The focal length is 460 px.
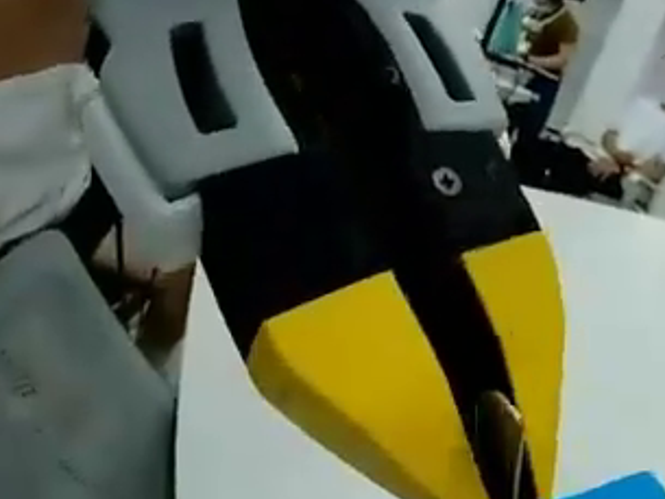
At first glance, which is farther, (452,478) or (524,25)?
(524,25)

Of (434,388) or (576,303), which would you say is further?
(576,303)

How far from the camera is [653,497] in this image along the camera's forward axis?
0.225 metres

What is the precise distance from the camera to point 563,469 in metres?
0.297

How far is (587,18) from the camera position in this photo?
3.610 metres

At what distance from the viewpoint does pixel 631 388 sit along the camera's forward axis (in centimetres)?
38.3

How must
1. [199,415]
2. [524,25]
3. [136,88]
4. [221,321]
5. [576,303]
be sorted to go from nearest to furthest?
[136,88] < [199,415] < [221,321] < [576,303] < [524,25]

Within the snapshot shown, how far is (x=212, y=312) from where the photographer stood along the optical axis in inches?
16.21

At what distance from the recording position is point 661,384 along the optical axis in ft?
1.288

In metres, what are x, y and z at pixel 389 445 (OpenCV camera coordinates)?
(0.008, 0.032, 0.070)

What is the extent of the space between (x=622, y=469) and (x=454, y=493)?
0.341 m

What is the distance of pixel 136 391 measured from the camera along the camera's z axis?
28.9cm

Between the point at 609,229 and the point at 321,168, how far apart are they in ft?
2.687

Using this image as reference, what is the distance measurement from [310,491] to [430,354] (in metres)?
0.243

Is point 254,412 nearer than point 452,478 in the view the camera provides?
No

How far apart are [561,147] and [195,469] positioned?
2.187 meters

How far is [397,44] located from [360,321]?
5.9 cm

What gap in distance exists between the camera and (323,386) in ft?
0.225

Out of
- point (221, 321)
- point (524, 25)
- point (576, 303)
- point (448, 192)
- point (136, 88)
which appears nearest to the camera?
point (136, 88)

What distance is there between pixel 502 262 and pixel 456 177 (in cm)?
2.0

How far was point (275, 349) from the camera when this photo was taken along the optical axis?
6.7 centimetres

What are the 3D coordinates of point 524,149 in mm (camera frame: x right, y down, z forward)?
(943, -540, 2184)

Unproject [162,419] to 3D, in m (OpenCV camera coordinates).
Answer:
(-0.129, 0.112, 0.302)
